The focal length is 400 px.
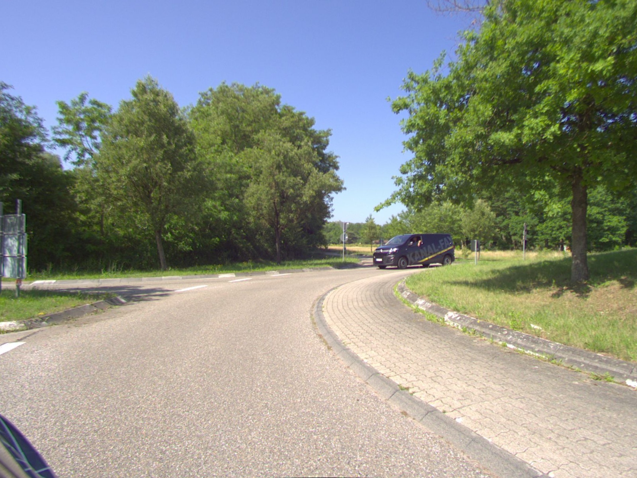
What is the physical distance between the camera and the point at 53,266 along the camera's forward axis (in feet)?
68.6

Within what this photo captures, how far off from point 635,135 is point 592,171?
112cm

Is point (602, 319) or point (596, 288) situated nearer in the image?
point (602, 319)

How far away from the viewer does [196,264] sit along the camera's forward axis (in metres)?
24.4

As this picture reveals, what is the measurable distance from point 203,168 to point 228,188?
342 centimetres

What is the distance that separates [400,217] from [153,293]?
42.8 meters

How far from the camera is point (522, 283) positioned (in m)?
9.82

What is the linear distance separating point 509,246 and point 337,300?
72817 millimetres

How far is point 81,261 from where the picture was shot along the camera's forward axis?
898 inches

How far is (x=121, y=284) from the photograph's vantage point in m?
15.9

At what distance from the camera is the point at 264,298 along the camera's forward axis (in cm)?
1068

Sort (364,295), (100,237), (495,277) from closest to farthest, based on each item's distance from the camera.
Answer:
(364,295) < (495,277) < (100,237)

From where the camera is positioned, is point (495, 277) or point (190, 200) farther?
point (190, 200)

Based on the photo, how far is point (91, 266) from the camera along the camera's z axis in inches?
834

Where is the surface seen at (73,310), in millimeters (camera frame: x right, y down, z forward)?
(-5051, 1435, 8282)

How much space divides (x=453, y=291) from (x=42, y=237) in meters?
19.4

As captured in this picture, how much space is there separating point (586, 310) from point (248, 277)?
14060mm

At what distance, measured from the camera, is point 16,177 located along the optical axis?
1804cm

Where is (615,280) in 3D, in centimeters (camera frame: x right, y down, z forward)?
(588, 80, 777)

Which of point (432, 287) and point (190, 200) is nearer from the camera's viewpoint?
point (432, 287)

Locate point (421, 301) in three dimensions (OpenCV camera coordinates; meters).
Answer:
(2.08, 1.23, 8.04)

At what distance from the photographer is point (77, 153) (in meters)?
22.8

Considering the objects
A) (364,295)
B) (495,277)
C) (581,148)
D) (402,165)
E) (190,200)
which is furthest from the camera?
(190,200)
